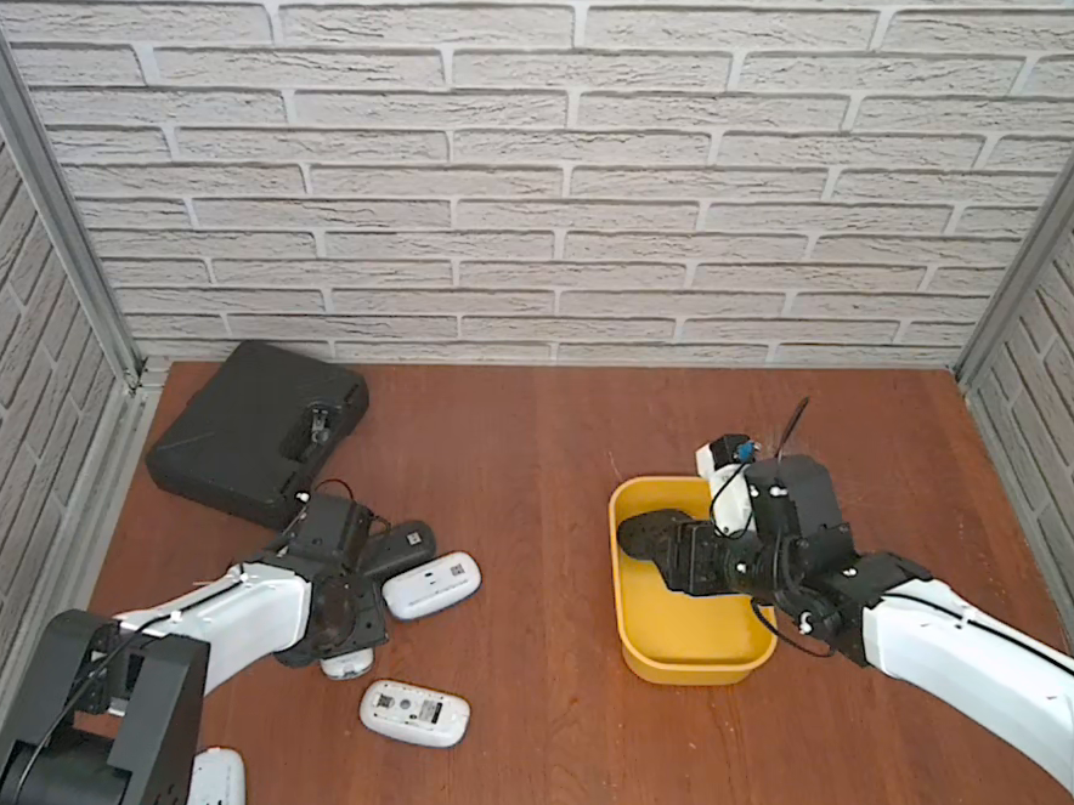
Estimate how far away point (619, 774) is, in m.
0.880
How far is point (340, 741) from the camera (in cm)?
89.9
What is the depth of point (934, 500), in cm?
109.9
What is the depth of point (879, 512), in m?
1.085
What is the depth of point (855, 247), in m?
1.119
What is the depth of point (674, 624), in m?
0.942
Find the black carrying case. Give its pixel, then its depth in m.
(248, 442), 1.070 m
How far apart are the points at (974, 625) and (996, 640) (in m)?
0.018
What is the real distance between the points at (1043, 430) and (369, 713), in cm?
88.8
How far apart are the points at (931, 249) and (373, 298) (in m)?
0.724
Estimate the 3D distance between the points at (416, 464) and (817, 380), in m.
0.572
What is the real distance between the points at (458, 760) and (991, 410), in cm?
88.4
